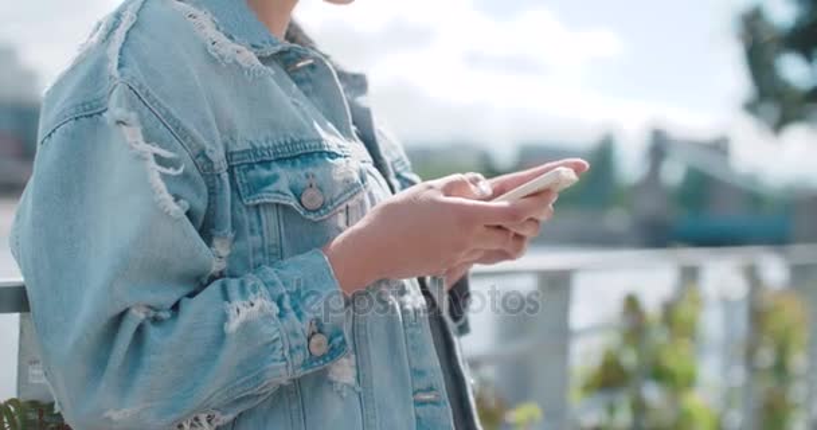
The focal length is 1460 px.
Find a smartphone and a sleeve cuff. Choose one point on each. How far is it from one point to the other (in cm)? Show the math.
Smartphone: pixel (542, 184), depth ≈ 112.6 cm
Sleeve cuff: pixel (308, 311), depth ≈ 106.7 cm
Difference in the image plane ≈ 20.0 cm
Depth difference = 112.6 − 106.7 = 5.9 cm
Straight-line distance = √(difference in the image plane² + depth difference²) = √(20.0² + 5.9²) = 20.9 cm
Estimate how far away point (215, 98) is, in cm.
108.8
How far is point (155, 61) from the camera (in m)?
1.06
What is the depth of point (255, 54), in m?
1.13
